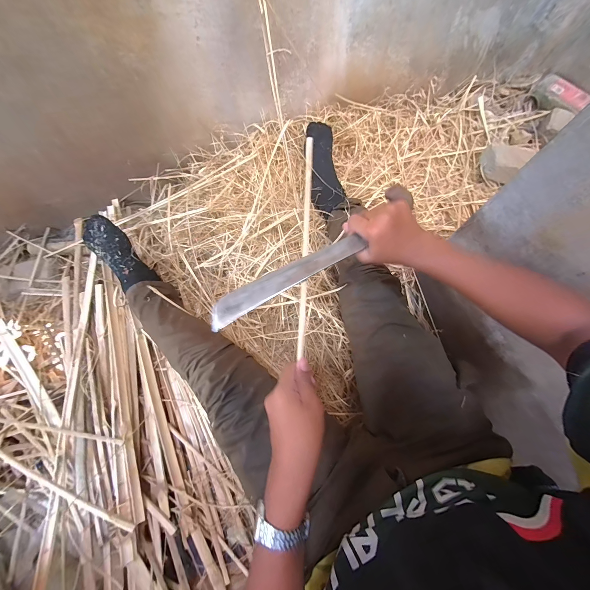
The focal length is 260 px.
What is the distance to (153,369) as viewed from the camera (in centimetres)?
70.2

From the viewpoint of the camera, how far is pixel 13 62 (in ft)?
1.619

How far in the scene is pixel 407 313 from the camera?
503mm

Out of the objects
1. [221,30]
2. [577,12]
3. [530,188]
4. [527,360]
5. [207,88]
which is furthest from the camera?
[577,12]

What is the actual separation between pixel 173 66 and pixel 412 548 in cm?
90.2

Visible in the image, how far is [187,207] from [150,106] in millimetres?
243

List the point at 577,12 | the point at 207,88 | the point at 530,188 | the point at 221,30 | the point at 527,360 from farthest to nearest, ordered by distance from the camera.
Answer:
the point at 577,12 > the point at 207,88 > the point at 221,30 > the point at 527,360 > the point at 530,188

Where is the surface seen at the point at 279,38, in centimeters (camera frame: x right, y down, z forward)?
(-3.4, -56.8, 57.1)

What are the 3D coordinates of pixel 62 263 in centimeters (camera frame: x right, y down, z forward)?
(-76.1, -10.2, 84.3)

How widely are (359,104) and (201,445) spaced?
1.082 metres

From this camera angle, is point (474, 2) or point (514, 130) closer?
point (474, 2)

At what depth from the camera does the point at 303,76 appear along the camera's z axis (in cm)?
69.8

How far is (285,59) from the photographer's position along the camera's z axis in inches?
25.55

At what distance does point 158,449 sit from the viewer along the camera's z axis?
63.6 centimetres

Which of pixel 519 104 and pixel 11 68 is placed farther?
pixel 519 104

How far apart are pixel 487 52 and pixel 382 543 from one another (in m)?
1.236

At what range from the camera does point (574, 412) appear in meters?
0.249

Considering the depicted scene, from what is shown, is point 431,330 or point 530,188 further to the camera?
point 431,330

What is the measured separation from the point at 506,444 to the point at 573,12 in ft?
4.019

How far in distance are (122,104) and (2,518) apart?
3.306 ft

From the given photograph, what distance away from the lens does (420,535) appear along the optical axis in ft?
0.770

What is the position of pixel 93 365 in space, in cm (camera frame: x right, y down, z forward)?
(-52.6, 18.3, 67.4)

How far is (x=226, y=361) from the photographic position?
509 mm
